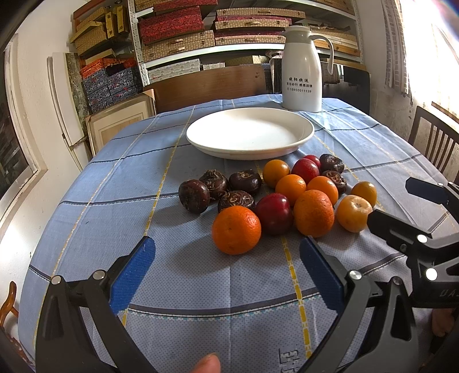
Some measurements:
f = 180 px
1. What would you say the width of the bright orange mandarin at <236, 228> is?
around 0.044 m
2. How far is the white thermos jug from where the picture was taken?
around 0.408 m
